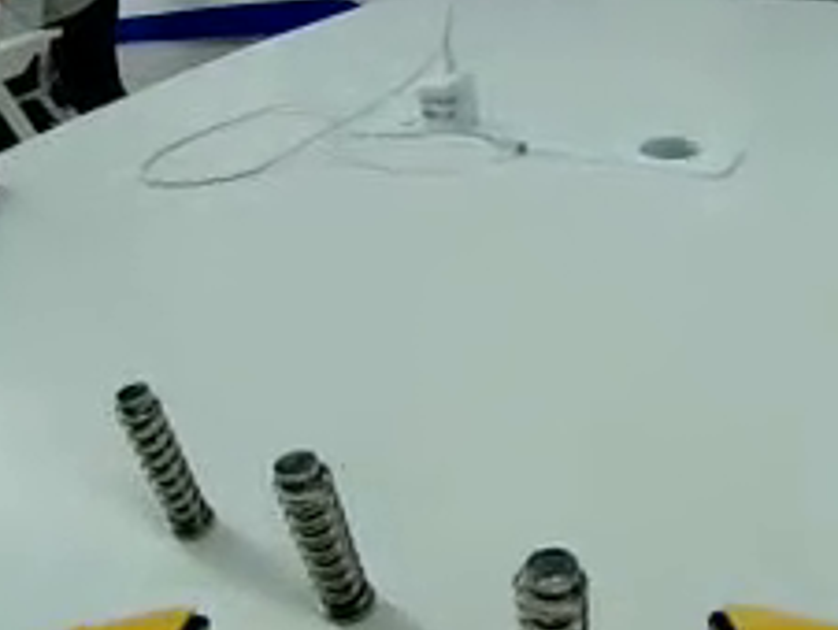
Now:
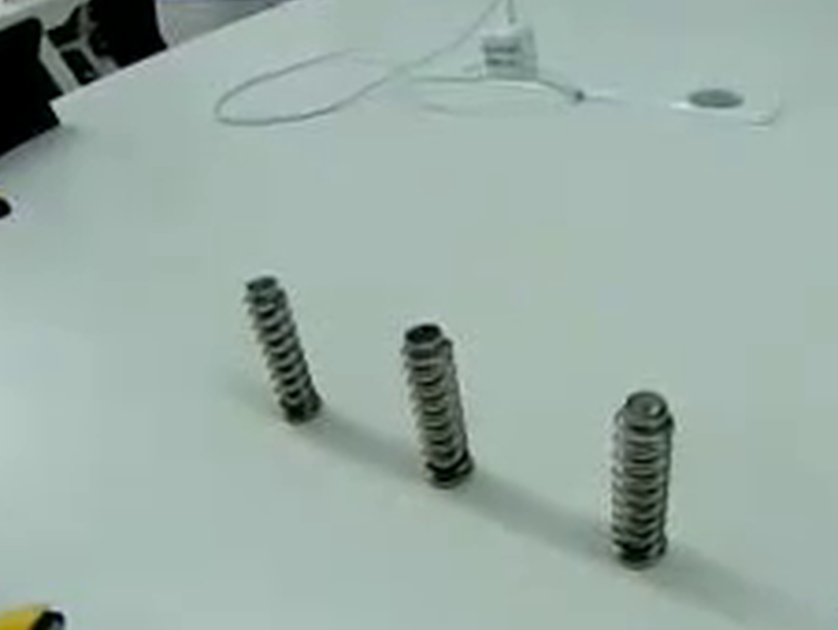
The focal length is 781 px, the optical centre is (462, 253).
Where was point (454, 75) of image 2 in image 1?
[390, 131]
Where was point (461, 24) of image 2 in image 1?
[399, 75]
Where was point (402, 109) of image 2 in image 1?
[335, 169]
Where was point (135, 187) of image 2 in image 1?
[55, 257]
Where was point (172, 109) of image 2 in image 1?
[100, 170]
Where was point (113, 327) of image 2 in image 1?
[14, 419]
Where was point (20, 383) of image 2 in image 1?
out of view
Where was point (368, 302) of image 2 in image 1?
[277, 396]
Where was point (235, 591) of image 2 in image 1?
out of view
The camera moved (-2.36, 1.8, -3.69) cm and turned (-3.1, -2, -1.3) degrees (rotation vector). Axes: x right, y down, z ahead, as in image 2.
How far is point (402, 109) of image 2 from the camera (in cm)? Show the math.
Same point in image 1: (335, 169)
Lens distortion: small
Corrected for the turn = (335, 169) rotated by (3.1, 2, 1.3) degrees = (364, 124)
Parallax in x = 364 − 402 = -38 px
Pixels from centre = 364 − 462 = -98 px
Depth = (focal length × move right − pixels from centre × move ahead) ÷ parallax = (781 × (-2.36) − (-98) × (-3.69)) ÷ (-38) = (-1843.16 − 361.62) ÷ (-38) = -2204.78 ÷ (-38) = 58.0 cm
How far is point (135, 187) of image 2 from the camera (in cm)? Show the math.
Same point in image 1: (55, 257)
Lens distortion: too large to triangulate
Depth by eye ≈ 52.5 cm
